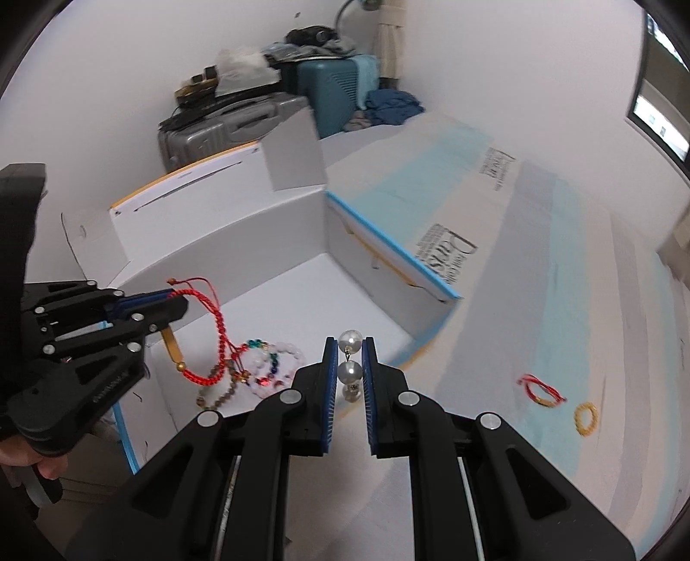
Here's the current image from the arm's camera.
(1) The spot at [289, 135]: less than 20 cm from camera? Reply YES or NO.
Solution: NO
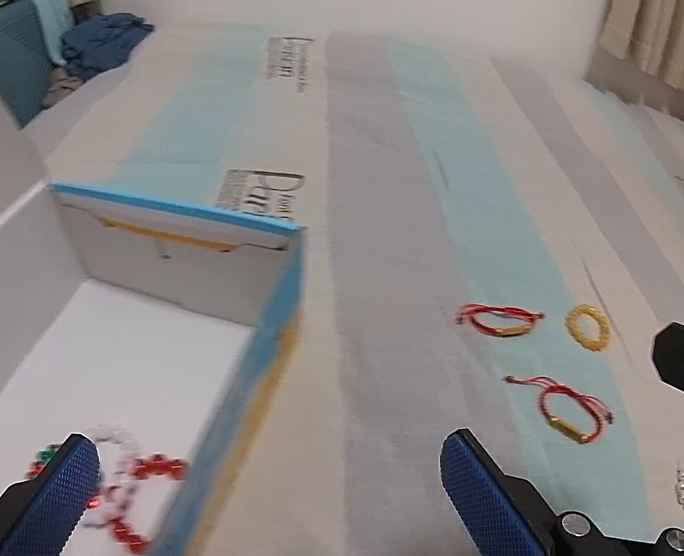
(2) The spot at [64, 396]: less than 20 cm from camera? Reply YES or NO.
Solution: NO
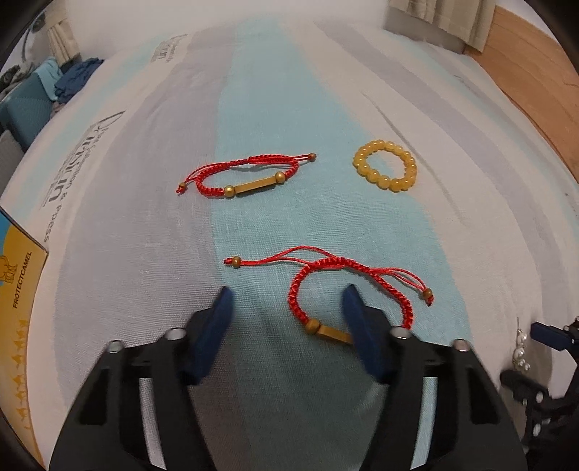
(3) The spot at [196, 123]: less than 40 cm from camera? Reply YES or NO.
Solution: YES
